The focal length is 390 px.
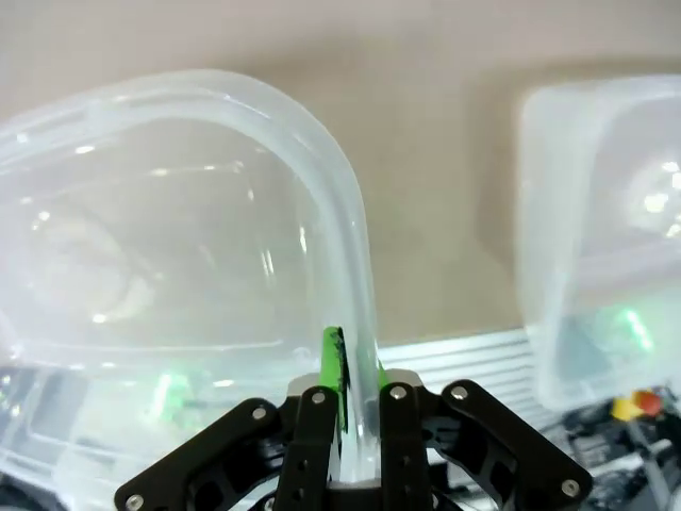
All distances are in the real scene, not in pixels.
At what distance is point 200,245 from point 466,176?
190mm

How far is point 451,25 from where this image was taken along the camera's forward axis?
18.9 cm

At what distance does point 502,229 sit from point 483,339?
0.358ft

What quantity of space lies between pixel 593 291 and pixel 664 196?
10.9cm

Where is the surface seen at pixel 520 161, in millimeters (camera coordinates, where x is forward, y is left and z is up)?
(234, -121, 68)

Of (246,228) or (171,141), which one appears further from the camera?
(246,228)

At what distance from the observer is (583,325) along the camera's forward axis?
311mm

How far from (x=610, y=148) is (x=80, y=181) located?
1.275 ft

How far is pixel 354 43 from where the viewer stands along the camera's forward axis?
0.648 ft

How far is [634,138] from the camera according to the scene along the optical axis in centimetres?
21.8

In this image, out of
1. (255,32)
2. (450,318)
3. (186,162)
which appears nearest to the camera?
(255,32)

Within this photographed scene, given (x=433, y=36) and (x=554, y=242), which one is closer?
(x=433, y=36)

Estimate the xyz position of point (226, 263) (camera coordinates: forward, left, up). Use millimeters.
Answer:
(271, 83, -1)

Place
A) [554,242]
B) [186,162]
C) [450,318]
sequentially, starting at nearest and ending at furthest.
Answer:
[186,162], [554,242], [450,318]

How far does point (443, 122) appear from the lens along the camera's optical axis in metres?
0.22

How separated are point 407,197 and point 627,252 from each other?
0.21 meters

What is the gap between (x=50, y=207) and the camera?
0.801 ft

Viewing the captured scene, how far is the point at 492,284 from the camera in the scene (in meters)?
0.29

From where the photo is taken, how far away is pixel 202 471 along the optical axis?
80mm

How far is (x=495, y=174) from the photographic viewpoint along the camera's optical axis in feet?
0.79

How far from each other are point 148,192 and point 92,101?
0.08 metres

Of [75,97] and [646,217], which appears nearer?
[75,97]

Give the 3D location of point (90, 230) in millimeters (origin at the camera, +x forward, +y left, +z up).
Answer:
(257, 196, 25)
